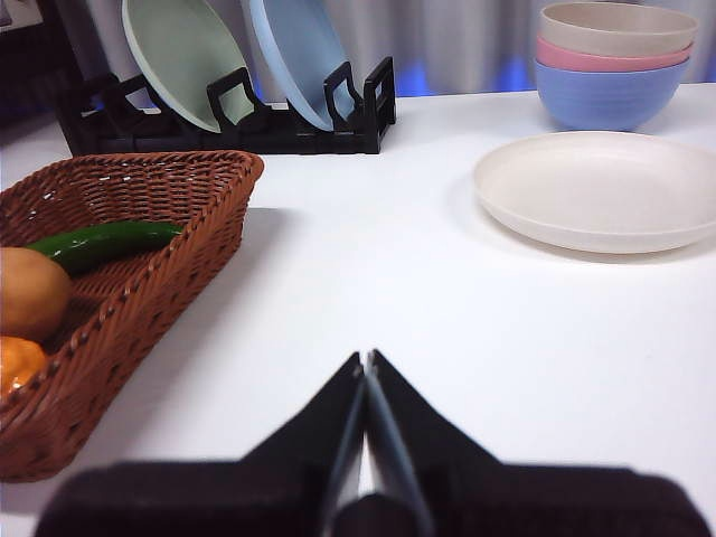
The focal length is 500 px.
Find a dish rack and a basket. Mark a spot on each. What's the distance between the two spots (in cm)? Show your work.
Dish rack: at (101, 122), depth ≈ 67.0 cm
Basket: at (128, 301), depth ≈ 25.3 cm
Difference in the image plane ≈ 31.2 cm
Depth difference = 67.0 − 25.3 = 41.7 cm
Distance = √(difference in the image plane² + depth difference²) = √(31.2² + 41.7²) = 52.1 cm
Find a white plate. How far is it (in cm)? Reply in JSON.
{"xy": [608, 192], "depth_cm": 43.3}
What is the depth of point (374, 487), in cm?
21.9
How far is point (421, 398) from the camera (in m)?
0.102
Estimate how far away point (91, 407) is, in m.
0.257
